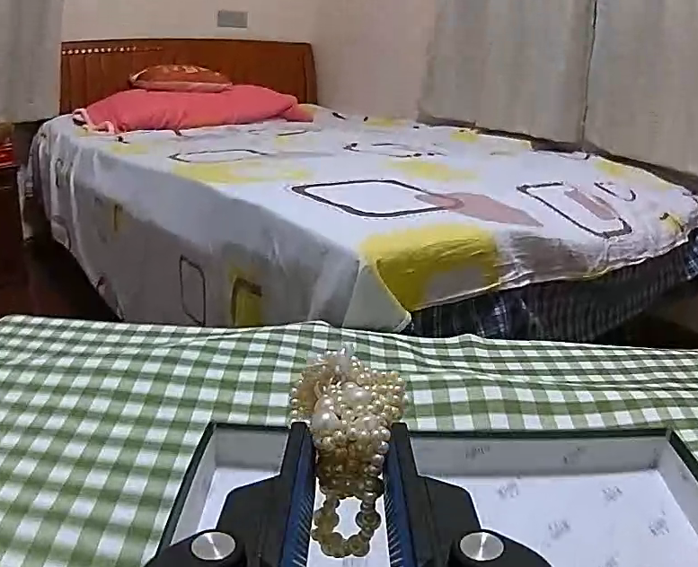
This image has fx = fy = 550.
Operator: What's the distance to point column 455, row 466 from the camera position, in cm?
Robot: 35.4
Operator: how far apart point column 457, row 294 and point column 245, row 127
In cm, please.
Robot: 156.5
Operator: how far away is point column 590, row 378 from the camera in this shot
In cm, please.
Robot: 52.9
